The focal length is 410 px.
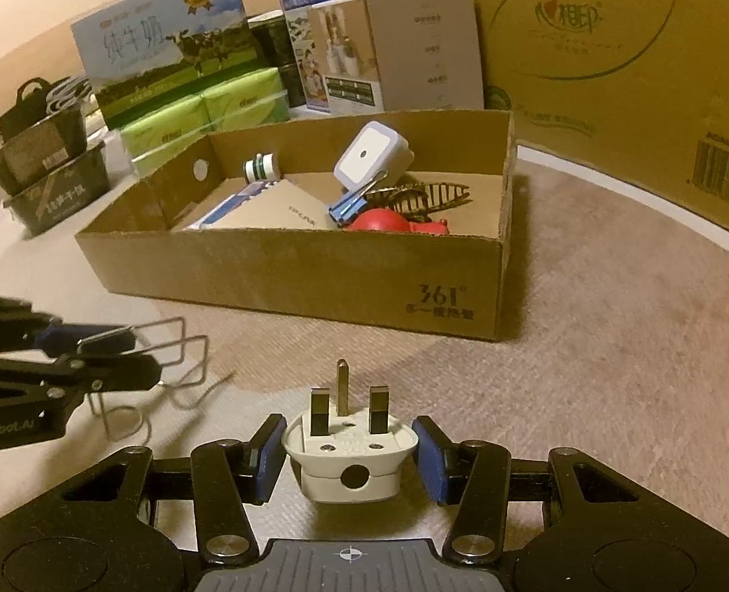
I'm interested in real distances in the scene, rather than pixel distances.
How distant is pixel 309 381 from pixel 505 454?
0.148 meters

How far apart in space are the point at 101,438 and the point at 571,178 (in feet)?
1.417

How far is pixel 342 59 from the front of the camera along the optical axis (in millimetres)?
388

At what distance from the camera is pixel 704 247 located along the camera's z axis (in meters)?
0.250

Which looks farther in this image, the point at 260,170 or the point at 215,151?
the point at 215,151

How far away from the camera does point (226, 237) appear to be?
0.755ft

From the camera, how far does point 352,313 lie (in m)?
0.242

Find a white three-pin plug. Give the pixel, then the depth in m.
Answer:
[349,458], 0.113 m

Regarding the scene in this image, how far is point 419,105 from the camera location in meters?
0.391

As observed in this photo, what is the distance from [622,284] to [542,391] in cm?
10.7

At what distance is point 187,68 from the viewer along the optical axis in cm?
55.1

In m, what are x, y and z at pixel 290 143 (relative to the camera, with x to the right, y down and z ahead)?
(-0.077, -0.162, 0.417)

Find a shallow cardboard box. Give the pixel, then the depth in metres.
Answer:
(295,273), 0.234 metres

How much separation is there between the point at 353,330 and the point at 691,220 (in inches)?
12.03

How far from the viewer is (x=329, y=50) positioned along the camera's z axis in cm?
40.4

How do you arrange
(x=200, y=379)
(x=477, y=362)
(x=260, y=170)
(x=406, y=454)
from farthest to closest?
(x=260, y=170)
(x=200, y=379)
(x=477, y=362)
(x=406, y=454)

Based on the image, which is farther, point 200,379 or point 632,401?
point 200,379

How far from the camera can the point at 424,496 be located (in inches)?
6.40

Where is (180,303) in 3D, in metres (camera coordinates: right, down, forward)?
(-0.139, 0.004, 0.297)

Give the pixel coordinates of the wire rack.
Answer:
[172,352]
